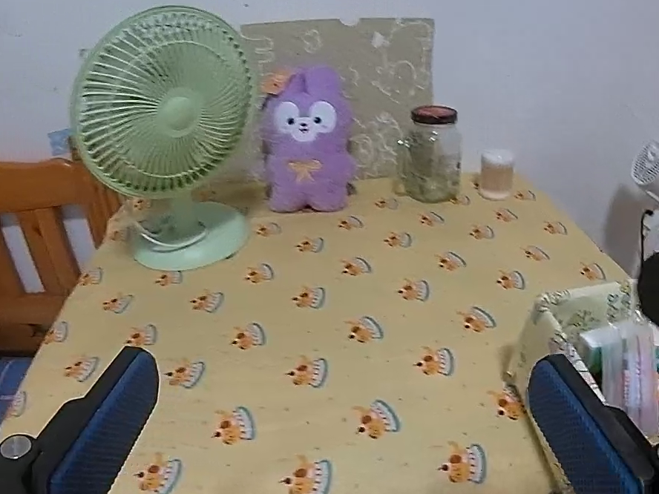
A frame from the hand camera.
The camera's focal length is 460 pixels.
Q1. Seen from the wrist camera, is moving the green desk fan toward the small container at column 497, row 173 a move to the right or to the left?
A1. right

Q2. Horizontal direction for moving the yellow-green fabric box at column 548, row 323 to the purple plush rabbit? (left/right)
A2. left

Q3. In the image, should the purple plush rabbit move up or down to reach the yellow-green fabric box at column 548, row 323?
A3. down

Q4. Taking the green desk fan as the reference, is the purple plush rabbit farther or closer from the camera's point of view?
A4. farther

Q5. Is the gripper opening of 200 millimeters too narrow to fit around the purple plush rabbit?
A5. no

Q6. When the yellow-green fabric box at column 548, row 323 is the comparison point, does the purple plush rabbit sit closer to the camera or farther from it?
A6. farther

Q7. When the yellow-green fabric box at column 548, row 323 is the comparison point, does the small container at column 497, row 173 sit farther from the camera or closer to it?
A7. farther

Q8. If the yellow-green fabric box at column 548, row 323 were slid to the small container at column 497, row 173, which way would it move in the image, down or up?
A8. up

